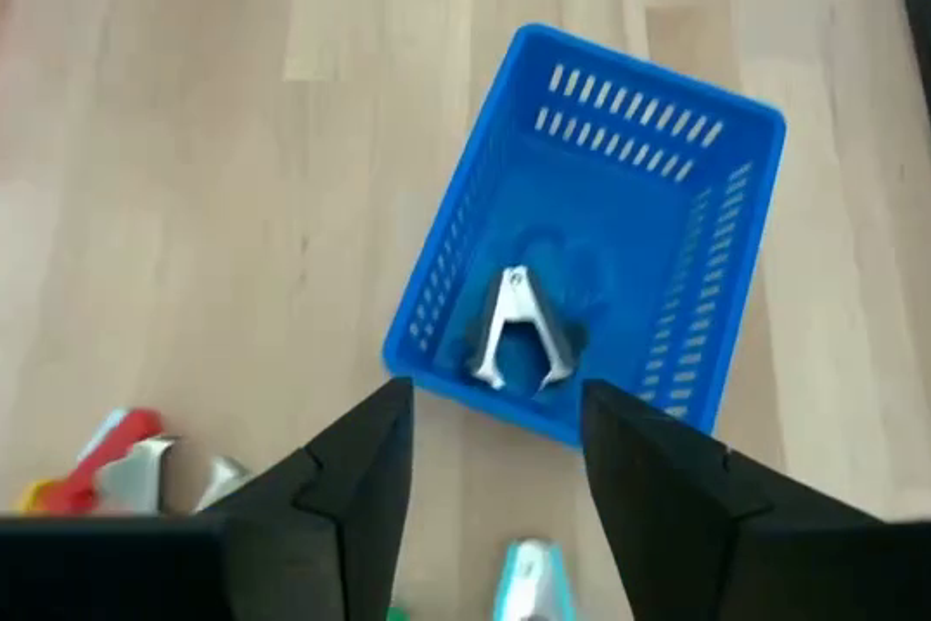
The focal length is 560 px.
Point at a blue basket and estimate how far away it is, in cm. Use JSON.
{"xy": [592, 241], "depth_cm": 26.1}
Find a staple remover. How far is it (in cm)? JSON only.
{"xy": [516, 303], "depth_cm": 24.0}
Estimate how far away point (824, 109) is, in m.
0.288
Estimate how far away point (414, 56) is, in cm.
28.6
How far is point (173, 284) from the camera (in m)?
0.249
